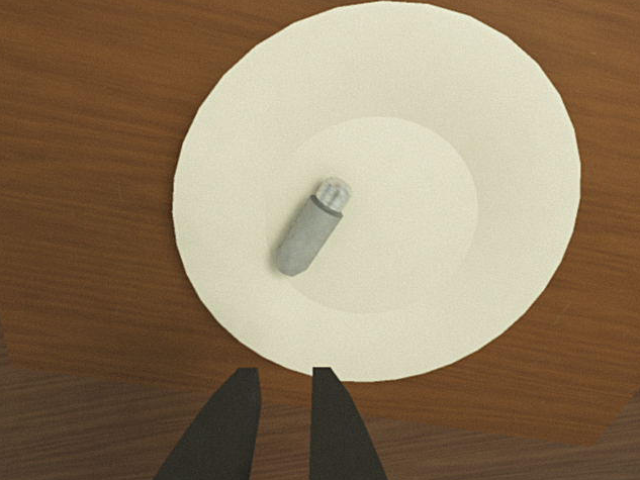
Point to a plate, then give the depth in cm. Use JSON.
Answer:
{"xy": [418, 173], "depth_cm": 17.3}

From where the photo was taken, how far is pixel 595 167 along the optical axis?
17.6 cm

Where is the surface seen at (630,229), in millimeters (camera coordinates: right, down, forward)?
(172, -5, 191)

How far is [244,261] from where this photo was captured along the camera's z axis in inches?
7.38

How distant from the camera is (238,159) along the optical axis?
16.2cm

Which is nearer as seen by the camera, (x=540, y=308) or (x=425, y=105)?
(x=425, y=105)

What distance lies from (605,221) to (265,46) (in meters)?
0.197

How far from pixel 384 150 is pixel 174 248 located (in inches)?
4.96

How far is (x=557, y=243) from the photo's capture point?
0.579 feet

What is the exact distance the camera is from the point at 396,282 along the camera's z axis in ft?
0.657

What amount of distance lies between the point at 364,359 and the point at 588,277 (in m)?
0.142

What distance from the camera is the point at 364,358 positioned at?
21.3cm

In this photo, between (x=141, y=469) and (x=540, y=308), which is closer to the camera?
(x=540, y=308)

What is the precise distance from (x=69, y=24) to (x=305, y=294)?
0.169 metres

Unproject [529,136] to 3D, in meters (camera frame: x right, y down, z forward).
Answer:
(0.095, -0.047, 0.157)

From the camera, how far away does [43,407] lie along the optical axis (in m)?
0.250

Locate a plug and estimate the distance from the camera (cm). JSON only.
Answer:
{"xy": [312, 226], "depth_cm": 16.4}

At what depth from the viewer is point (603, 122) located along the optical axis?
16.7 centimetres

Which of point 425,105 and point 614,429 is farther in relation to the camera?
point 614,429
